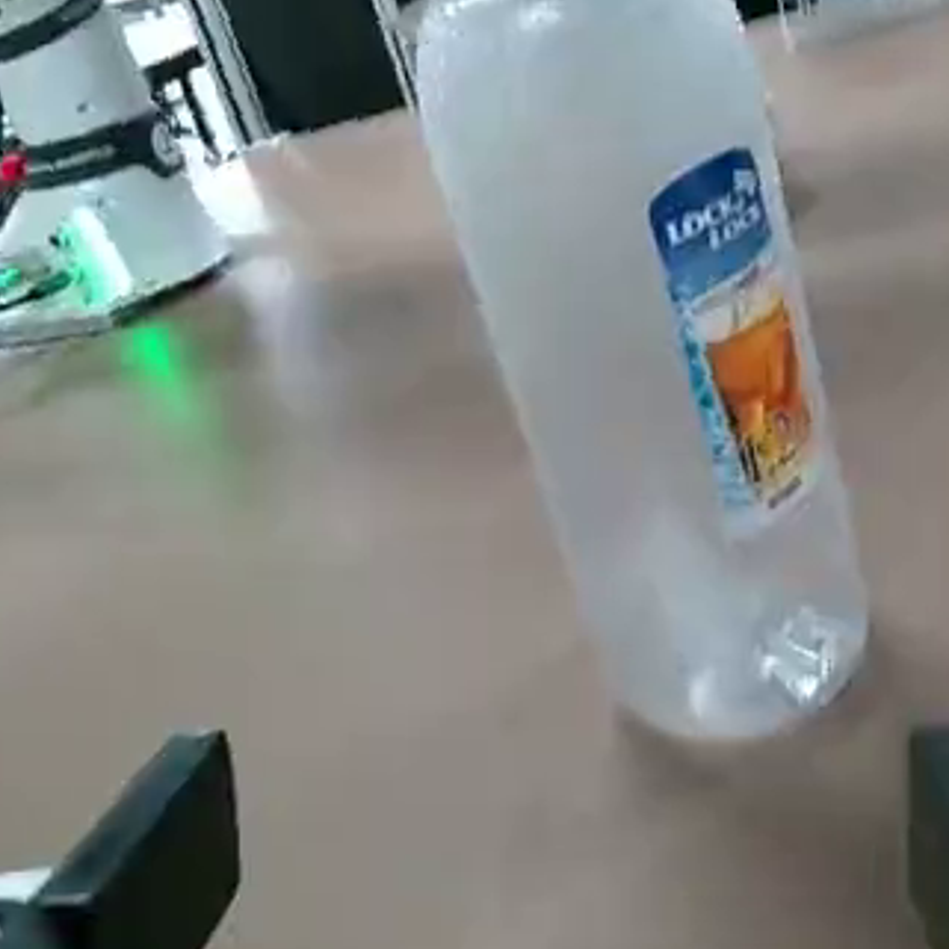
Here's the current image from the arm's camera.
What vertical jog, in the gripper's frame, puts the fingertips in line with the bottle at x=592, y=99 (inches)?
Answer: Up by 3.8 in
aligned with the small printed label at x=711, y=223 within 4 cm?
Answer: No
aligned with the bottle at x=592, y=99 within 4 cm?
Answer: No
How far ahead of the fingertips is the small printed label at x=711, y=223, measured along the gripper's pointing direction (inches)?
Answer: 5.4 in
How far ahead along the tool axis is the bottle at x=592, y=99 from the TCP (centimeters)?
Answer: 12.4 cm
